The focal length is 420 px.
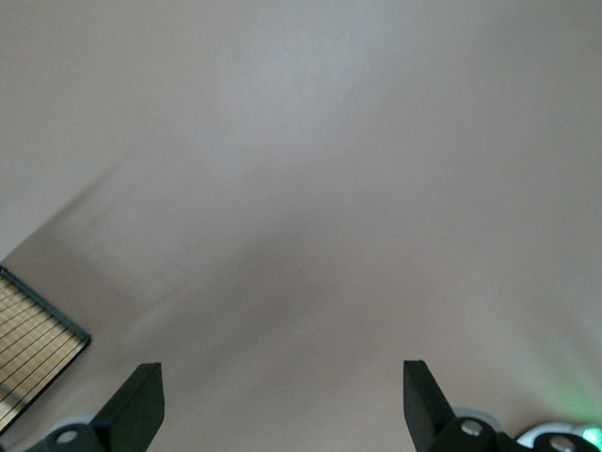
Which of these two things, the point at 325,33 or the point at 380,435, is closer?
the point at 325,33

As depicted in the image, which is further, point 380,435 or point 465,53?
point 380,435

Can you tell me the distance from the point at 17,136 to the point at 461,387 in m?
0.69

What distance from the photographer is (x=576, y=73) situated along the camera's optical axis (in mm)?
518

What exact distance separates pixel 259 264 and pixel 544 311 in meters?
0.41

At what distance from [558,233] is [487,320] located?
6.12 inches

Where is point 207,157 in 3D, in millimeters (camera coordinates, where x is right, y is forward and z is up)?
(-117, 524, 87)

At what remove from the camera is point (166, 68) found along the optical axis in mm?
499

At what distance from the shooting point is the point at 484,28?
502 millimetres

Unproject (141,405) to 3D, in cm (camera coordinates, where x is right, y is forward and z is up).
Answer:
(-5.0, 13.2, -5.6)

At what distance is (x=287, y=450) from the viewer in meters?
0.62

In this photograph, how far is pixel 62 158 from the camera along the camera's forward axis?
51.7 centimetres

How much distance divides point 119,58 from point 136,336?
0.36 meters

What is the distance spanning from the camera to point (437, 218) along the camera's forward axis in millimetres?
552

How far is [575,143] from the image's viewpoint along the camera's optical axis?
0.54 m

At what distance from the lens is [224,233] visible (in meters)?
0.55

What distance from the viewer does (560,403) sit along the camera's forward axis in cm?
62.2

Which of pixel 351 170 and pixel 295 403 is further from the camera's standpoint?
pixel 295 403

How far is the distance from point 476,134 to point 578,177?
0.518 feet

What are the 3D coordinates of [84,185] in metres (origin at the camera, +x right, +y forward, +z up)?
(-0.273, 0.525, 0.052)
